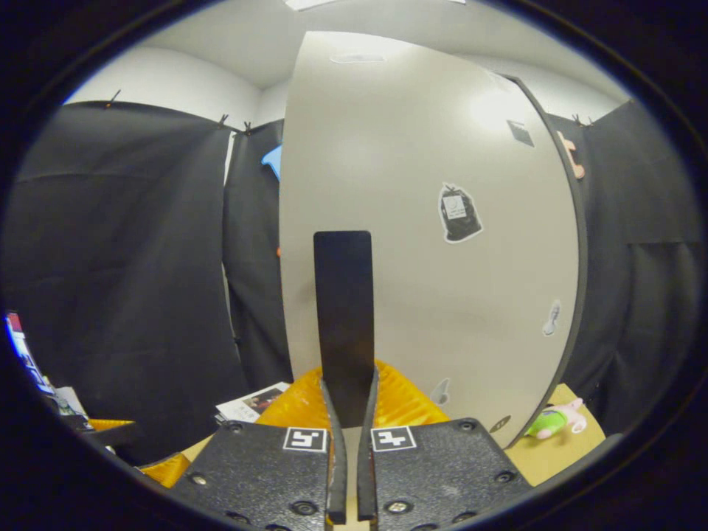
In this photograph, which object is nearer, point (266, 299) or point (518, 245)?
point (518, 245)

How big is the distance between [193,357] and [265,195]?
2.341ft

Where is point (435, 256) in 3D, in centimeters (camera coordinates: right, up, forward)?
(6.8, 0.9, 19.0)

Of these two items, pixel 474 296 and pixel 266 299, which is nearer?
pixel 474 296

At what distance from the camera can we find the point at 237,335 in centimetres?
82.1

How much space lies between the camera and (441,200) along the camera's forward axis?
18.8 centimetres

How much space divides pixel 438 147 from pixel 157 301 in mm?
941

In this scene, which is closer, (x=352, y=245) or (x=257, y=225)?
(x=352, y=245)

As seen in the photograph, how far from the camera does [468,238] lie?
190mm

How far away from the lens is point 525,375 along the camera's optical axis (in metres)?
0.183

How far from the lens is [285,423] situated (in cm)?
7.1

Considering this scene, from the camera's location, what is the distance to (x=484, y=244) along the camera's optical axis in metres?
0.191

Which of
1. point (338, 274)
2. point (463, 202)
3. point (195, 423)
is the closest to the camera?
point (338, 274)

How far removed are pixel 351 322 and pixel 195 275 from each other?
30.55 inches

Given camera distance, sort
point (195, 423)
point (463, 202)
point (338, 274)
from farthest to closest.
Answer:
point (195, 423), point (463, 202), point (338, 274)

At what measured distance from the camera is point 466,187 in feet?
0.621

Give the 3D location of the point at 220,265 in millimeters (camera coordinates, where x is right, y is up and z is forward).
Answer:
(-490, 1, 774)

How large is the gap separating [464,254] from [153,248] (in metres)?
0.923

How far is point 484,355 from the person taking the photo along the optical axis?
18.8 cm

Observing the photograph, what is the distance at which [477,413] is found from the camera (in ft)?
0.599

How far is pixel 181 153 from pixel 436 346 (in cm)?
97.3

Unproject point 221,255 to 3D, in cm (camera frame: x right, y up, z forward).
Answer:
(-49.4, 4.5, 78.4)

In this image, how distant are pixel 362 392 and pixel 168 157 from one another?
0.917 metres
